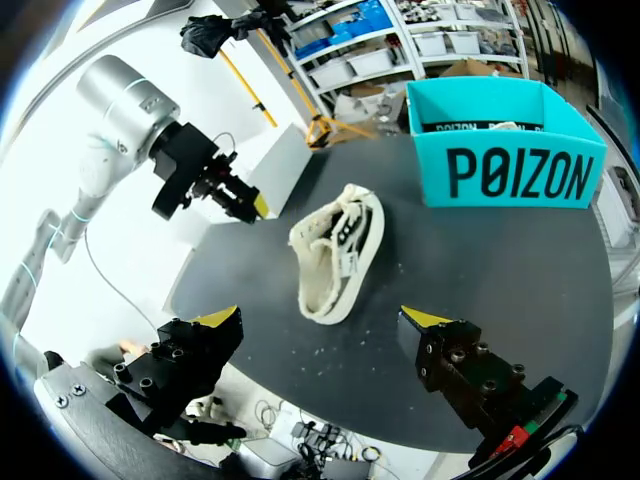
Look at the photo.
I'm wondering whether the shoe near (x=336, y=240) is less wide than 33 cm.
Yes.
